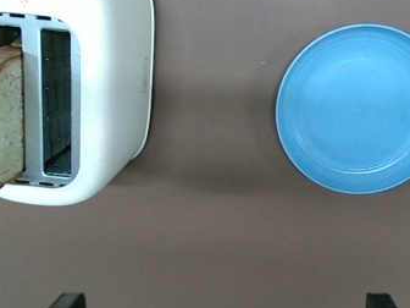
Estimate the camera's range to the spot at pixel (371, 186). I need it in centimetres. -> 55.1 cm
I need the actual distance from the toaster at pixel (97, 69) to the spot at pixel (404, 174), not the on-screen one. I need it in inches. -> 14.4 in
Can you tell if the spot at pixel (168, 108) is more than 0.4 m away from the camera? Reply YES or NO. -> YES
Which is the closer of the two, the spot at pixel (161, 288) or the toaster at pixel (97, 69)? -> the toaster at pixel (97, 69)
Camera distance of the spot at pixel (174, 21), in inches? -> 21.3 in
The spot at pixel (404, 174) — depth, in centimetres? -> 54.0 cm
